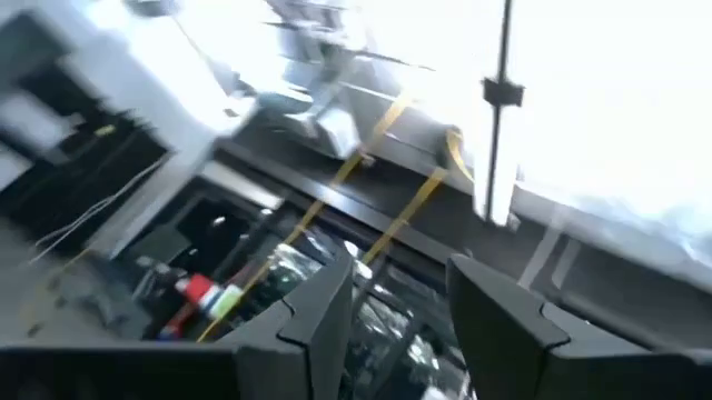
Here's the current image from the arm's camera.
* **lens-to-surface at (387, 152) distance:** 3.19 metres
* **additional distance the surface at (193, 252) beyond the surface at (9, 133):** 1.20 metres
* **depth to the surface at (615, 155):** 1.87 metres
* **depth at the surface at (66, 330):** 2.71 metres
